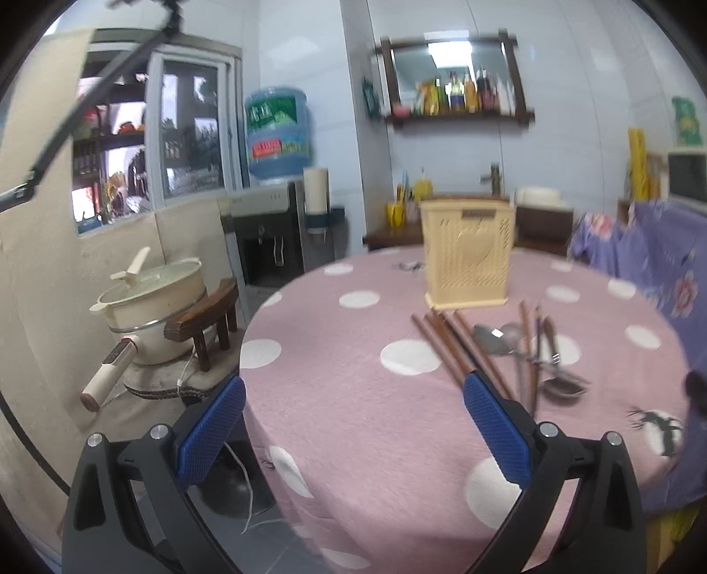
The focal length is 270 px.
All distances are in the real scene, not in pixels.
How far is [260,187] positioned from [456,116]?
0.97 meters

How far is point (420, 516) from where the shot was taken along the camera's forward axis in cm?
12.8

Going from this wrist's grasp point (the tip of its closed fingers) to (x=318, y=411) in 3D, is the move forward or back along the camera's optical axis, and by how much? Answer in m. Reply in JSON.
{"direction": "forward", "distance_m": 0.105}

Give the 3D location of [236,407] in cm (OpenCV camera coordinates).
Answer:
(-4.8, 4.5, 9.6)

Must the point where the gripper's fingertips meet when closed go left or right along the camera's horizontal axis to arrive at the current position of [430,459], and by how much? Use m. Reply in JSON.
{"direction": "right", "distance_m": 0.057}

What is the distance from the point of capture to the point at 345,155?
101.9 cm

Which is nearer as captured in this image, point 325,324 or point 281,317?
point 325,324

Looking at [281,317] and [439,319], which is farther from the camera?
[281,317]

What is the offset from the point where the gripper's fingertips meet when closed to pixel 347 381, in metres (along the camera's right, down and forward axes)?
(-0.007, 0.053, 0.143)

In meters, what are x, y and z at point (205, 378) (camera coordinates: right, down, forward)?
(-0.304, 0.167, 0.476)

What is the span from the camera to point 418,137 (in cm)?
121.1

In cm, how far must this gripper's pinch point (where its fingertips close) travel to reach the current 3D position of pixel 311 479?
11.1

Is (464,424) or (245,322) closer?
(464,424)

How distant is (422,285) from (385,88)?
1.28 meters

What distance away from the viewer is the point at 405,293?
0.48m

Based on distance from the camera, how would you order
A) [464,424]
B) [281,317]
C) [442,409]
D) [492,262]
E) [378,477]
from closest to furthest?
[378,477] → [464,424] → [442,409] → [492,262] → [281,317]

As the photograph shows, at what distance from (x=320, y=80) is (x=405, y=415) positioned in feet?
4.19

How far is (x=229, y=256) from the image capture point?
108.6cm

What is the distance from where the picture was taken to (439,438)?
19.0 centimetres

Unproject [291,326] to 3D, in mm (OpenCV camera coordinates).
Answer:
(-94, 45, 401)

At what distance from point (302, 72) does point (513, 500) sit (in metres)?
1.46

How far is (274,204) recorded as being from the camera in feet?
2.98

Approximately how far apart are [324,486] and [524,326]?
0.32 meters

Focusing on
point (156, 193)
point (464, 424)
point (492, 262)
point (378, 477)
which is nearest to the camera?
point (378, 477)

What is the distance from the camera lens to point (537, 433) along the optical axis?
0.06 metres

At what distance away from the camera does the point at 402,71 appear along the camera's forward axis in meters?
1.08

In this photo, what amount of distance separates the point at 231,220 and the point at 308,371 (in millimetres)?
954
